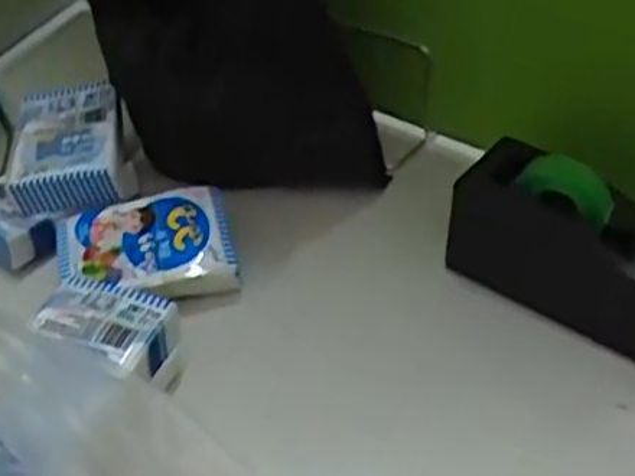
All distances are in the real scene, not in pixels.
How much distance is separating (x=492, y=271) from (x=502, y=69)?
0.388ft

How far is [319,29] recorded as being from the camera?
527mm

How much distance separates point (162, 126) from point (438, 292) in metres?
0.208

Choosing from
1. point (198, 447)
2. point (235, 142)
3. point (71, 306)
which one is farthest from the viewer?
point (235, 142)

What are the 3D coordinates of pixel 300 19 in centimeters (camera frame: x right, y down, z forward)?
(-1.0, -13.4, 52.6)

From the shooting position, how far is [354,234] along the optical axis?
1.861ft

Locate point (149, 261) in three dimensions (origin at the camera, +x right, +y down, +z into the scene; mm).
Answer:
(-101, 14, 514)

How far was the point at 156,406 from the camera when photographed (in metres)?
0.399

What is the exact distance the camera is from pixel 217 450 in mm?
405

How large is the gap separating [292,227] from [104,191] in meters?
0.124

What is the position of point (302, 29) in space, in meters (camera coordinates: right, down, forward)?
(-0.009, -0.128, 0.529)

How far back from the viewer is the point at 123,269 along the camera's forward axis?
509 mm

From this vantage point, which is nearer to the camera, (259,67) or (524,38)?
(524,38)

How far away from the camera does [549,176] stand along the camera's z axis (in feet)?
1.554

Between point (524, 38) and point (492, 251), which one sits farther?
point (492, 251)

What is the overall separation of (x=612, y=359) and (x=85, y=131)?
36.6cm

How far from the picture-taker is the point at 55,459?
352 millimetres

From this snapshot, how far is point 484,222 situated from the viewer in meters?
0.491

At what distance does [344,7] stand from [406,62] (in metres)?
0.059

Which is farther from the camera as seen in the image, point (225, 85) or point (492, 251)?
point (225, 85)

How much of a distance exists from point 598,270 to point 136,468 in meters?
0.262

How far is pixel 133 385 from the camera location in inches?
15.82

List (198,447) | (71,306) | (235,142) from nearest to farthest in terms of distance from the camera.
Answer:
1. (198,447)
2. (71,306)
3. (235,142)
